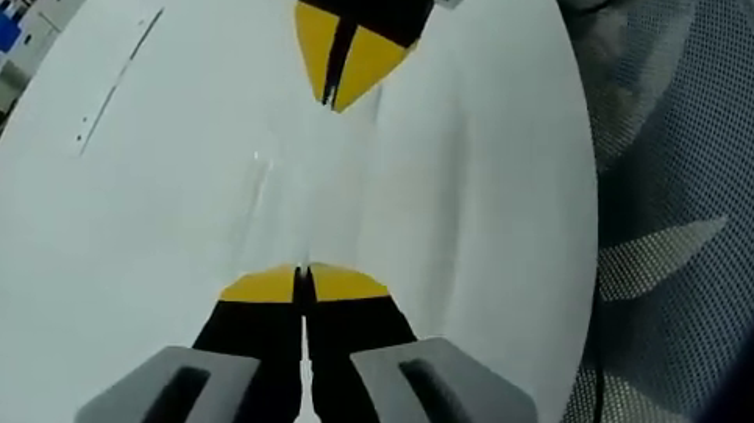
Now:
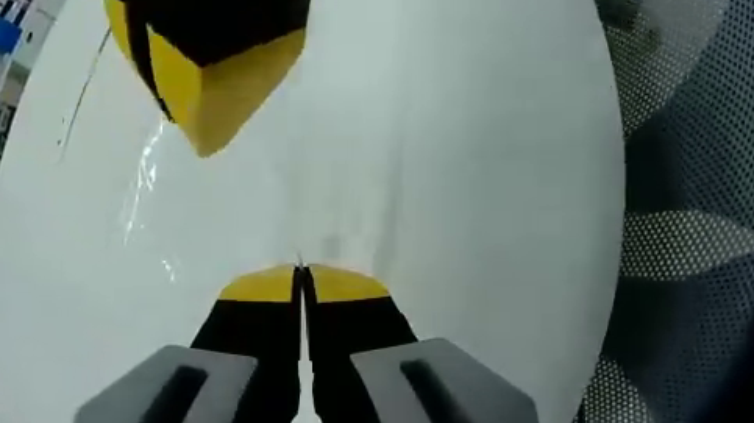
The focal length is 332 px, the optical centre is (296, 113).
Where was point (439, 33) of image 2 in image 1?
[461, 70]
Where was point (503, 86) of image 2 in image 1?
[507, 109]
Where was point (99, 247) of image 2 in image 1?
[128, 238]
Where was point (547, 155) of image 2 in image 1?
[539, 155]
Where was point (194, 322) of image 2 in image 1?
hidden
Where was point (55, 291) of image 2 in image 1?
[60, 283]
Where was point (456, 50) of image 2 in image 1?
[474, 83]
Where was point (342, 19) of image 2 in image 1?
hidden
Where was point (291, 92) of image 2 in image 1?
hidden
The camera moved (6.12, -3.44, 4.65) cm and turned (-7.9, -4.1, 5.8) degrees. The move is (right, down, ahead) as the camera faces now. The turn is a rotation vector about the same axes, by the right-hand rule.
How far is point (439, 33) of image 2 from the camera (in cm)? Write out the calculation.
In image 1: (461, 70)
Lens distortion: too large to triangulate
Depth by eye ~ 18.6 cm
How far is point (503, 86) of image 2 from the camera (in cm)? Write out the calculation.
In image 1: (507, 109)
Lens distortion: too large to triangulate
Depth by eye ~ 15.4 cm
